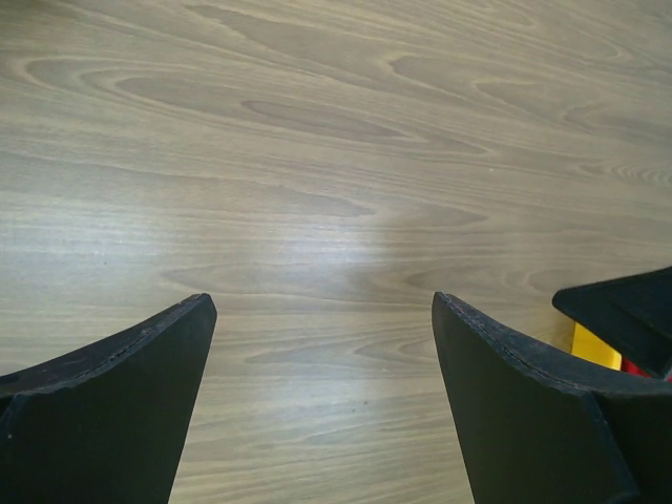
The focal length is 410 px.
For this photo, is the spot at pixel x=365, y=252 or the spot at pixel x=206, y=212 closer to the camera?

the spot at pixel x=206, y=212

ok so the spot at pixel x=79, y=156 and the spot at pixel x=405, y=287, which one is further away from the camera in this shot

the spot at pixel x=405, y=287

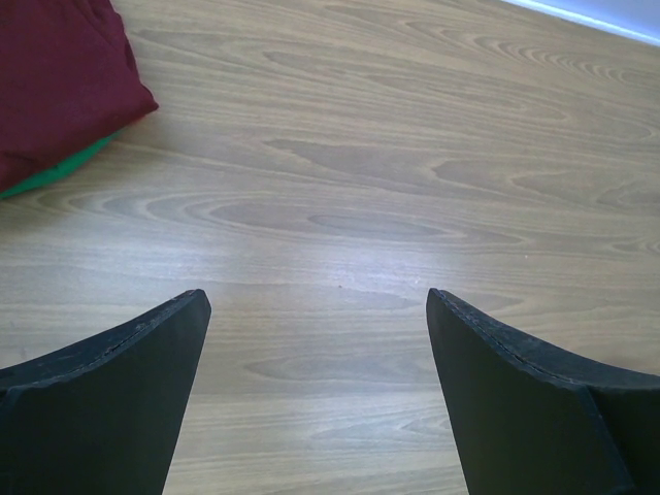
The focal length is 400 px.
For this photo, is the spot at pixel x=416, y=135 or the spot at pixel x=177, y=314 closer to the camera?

the spot at pixel x=177, y=314

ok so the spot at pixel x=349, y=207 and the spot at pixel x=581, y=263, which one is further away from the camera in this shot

the spot at pixel x=581, y=263

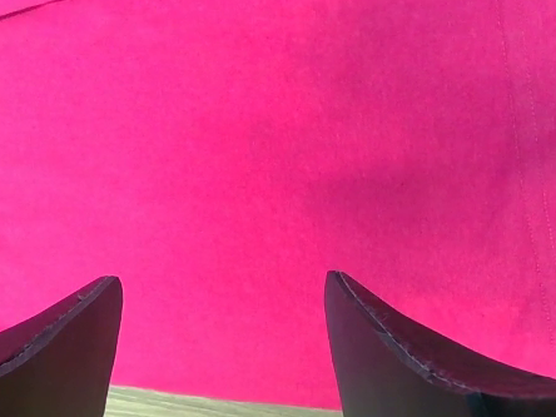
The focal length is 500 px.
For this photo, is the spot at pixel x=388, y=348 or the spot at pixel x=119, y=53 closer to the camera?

the spot at pixel x=388, y=348

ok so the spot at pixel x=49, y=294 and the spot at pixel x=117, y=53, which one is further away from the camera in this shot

the spot at pixel x=49, y=294

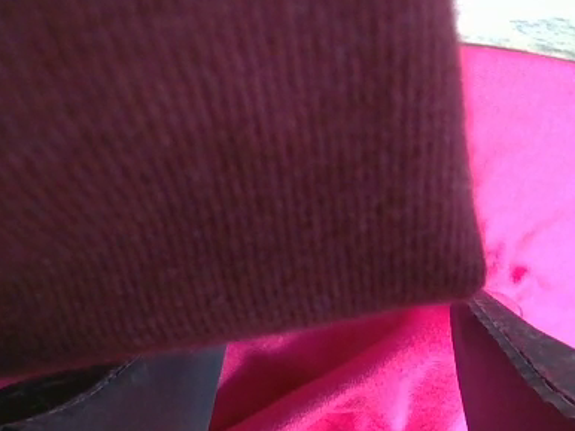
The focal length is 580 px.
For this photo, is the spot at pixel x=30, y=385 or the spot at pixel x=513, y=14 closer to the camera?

the spot at pixel x=30, y=385

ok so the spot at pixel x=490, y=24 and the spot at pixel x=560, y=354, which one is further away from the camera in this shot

the spot at pixel x=490, y=24

